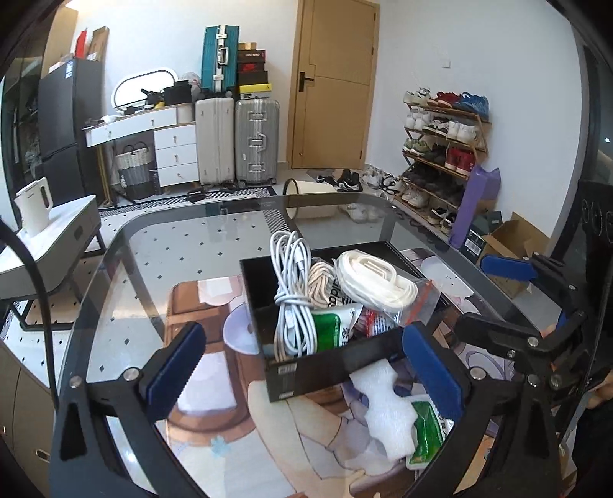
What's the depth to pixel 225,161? 168.3 centimetres
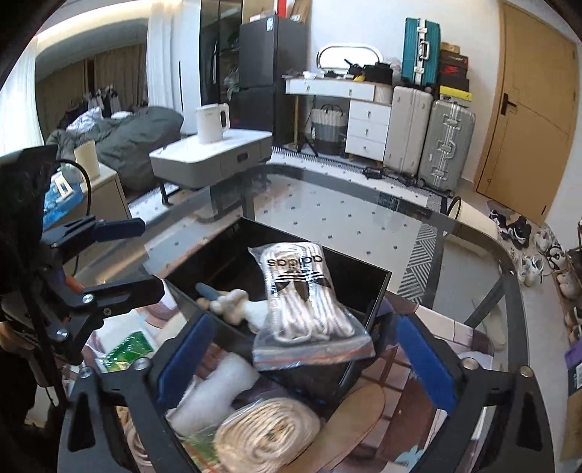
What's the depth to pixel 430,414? 13.9 centimetres
